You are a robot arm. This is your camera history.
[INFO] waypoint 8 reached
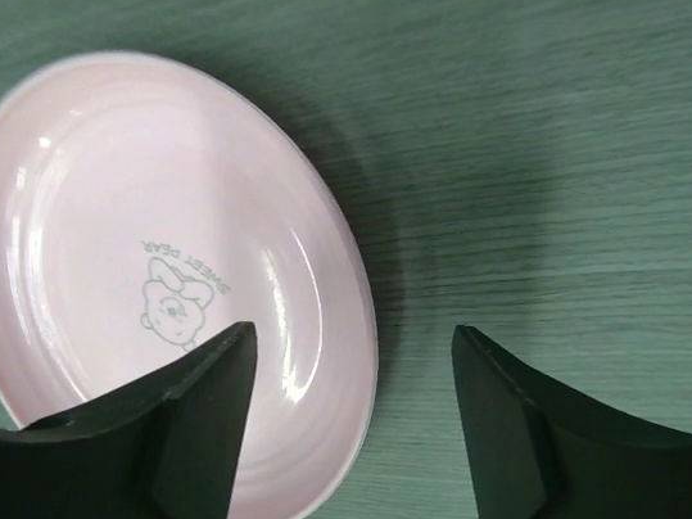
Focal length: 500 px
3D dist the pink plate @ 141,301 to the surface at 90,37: 11.0 cm
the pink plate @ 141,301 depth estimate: 22.5 cm
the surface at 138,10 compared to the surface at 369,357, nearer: the surface at 369,357
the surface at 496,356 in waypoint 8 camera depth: 11.2 cm
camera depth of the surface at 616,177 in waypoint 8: 14.9 cm
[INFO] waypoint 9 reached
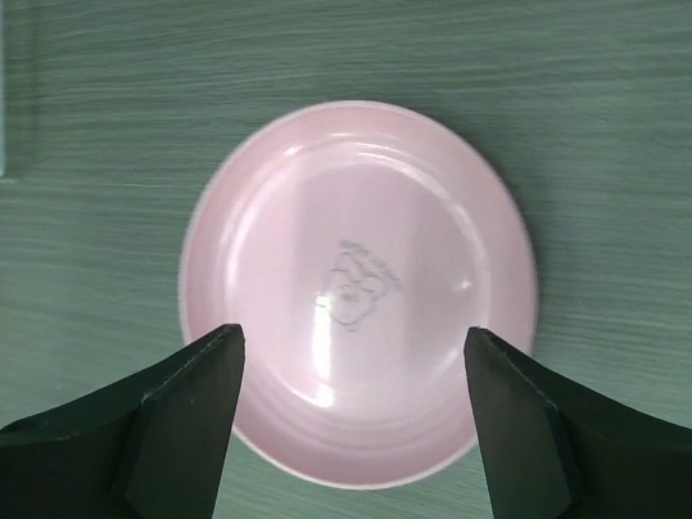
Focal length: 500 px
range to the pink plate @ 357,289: 27.6 cm
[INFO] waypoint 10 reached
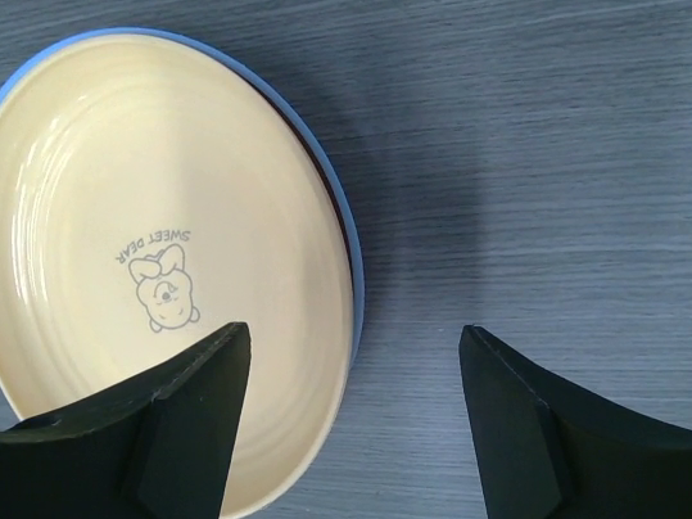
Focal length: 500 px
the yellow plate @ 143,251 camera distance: 23.2 cm
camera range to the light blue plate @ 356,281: 18.4 cm
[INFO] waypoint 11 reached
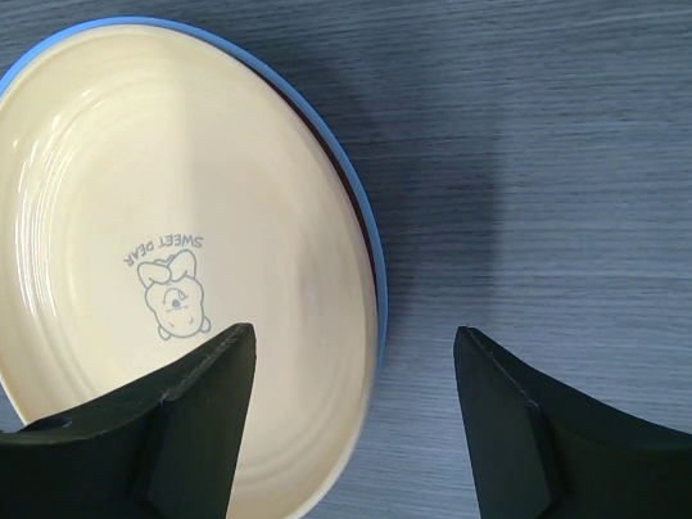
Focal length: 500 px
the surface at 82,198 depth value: 22.7 cm
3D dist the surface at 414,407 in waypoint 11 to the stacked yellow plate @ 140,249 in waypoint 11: 13.8 cm
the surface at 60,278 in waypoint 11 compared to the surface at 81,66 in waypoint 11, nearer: the surface at 81,66 in waypoint 11
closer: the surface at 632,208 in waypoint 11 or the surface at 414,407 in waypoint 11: the surface at 632,208 in waypoint 11
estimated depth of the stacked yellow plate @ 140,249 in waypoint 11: 22.1 cm
